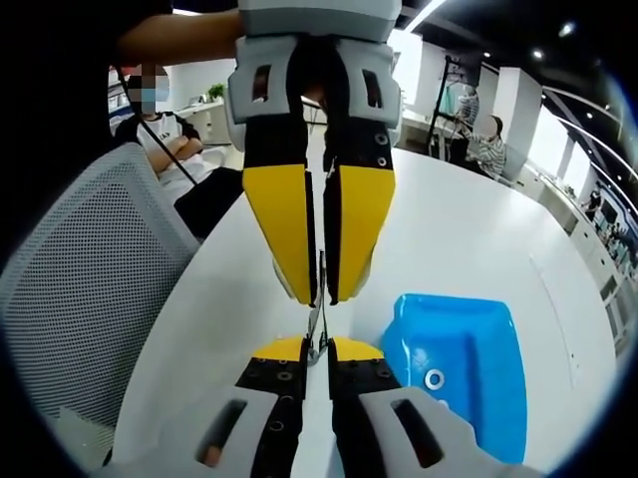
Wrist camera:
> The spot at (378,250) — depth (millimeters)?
About 251 millimeters from the camera.
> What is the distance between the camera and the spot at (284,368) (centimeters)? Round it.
Close to 7 centimeters.
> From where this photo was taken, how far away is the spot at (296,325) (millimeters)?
Roughly 172 millimeters from the viewpoint.
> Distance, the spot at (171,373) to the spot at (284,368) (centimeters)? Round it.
13 centimeters
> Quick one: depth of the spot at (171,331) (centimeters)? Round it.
Approximately 15 centimeters.
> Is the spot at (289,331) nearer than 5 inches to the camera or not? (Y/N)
N
